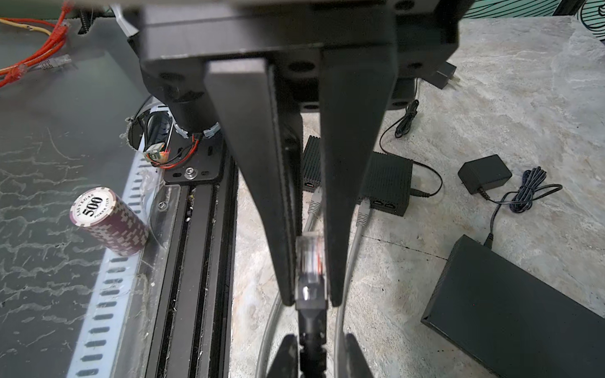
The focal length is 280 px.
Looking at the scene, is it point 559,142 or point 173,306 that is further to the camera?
point 559,142

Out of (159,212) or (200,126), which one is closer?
(159,212)

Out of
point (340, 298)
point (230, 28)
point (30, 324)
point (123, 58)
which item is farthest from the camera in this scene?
point (123, 58)

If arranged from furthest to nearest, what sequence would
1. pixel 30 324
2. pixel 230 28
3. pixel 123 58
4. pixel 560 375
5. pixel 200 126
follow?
pixel 123 58
pixel 200 126
pixel 30 324
pixel 560 375
pixel 230 28

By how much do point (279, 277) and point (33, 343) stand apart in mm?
329

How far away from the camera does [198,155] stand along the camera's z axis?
38.7cm

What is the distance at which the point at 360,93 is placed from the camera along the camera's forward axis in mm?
75

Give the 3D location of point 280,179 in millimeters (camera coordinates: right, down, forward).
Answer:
(-6, -3, 86)

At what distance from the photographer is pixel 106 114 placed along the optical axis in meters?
0.439

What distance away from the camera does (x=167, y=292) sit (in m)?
0.305

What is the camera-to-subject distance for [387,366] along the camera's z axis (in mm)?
267

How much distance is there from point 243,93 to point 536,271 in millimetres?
381

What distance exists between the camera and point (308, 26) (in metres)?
0.073

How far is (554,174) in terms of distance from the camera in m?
0.374

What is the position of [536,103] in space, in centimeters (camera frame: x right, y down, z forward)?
(38.8, -13.2, 44.5)

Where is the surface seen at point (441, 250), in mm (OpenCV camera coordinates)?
(163, 67, 323)

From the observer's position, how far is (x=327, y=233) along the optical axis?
9.0 cm

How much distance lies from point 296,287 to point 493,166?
358mm

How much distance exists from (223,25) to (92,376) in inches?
12.86

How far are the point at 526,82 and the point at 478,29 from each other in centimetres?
15.8

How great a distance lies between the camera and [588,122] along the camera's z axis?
0.421 meters

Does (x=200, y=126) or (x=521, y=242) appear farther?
(x=200, y=126)

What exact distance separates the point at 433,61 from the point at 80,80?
57.3cm
